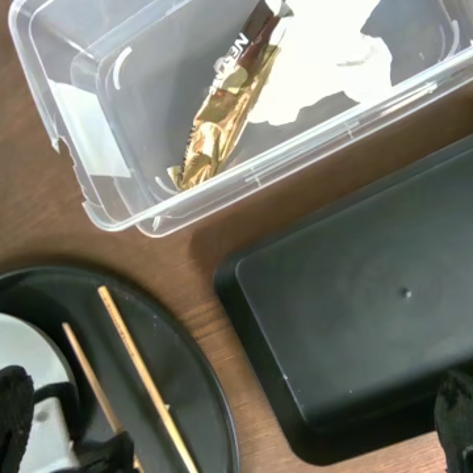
The left-right offset of the shallow black rectangular tray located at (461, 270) with respect to the end effector is seven inches to the right.
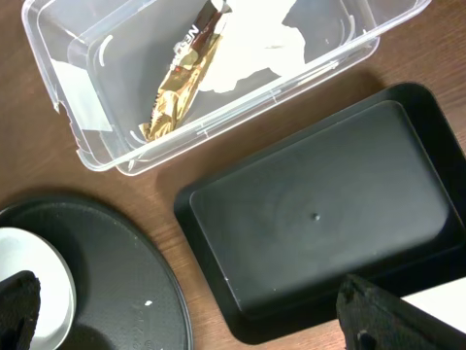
The left-right offset of the shallow black rectangular tray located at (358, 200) with respect to the end effector is seven inches to the right.
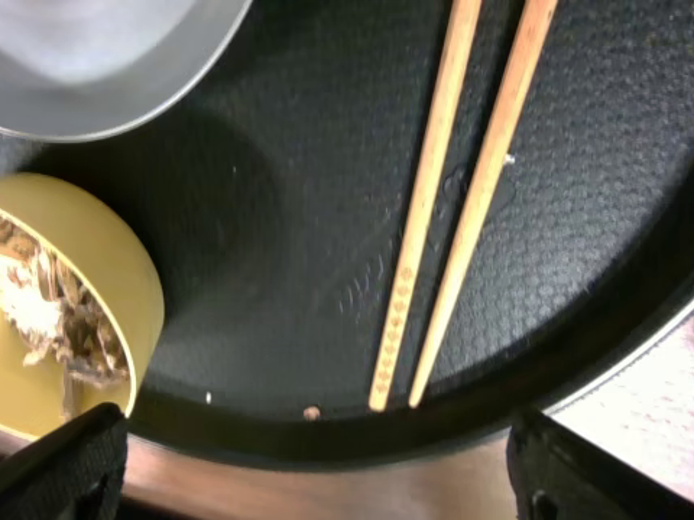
The left-right offset of the grey plate located at (60, 70) with respect to the end effector is four inches to the left.
